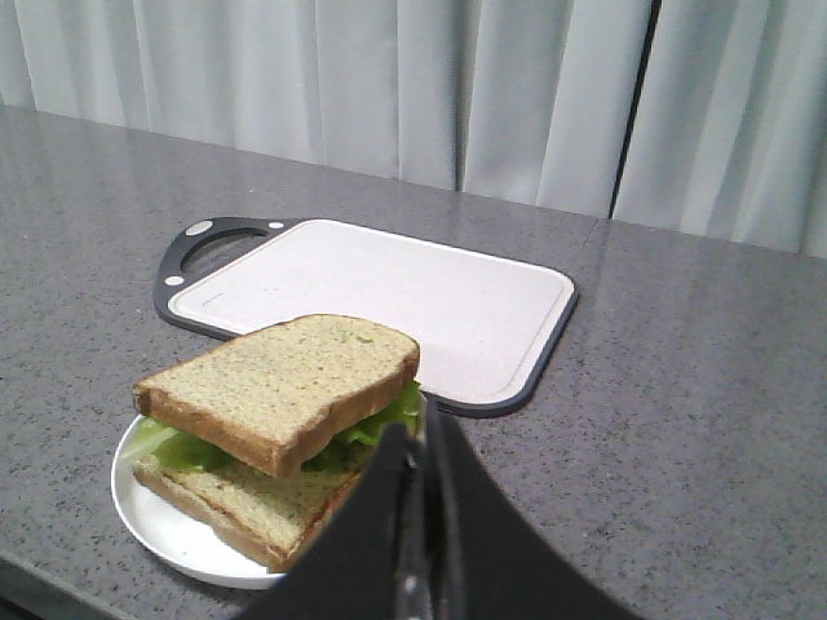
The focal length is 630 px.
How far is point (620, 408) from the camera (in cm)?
44.3
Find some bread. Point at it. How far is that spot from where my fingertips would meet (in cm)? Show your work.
Where the fingertips would meet: pixel (425, 469), depth ≈ 11.7 cm
Bread: pixel (272, 394), depth ≈ 33.1 cm
Forward = object depth − fingertip depth = 33.1 − 11.7 = 21.4 cm
Right of the fingertips ≈ -7.4 cm
Down from the fingertips ≈ 2.0 cm
Straight-line distance = √(forward² + right² + down²) = √(21.4² + (-7.4)² + 2.0²) = 22.7 cm
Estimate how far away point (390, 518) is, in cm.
8.1
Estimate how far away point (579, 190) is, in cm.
77.0
